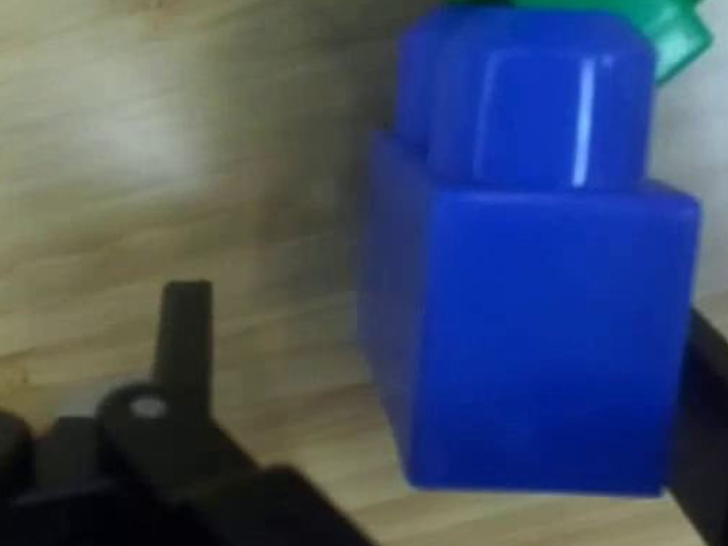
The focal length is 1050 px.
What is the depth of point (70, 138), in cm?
18.0
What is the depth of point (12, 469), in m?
0.110
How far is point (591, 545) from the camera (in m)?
0.199
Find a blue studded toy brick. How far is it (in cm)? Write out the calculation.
Position in the image: (525, 294)
Endpoints: (515, 489), (544, 10)
Size in pixels = √((544 − 515)² + (489 − 10)²) = 480 px
Actual size ≈ 5.8 cm
Distance from the camera = focal length × actual size / size in pixels = 1050 × 5.8 / 480 = 12.7 cm
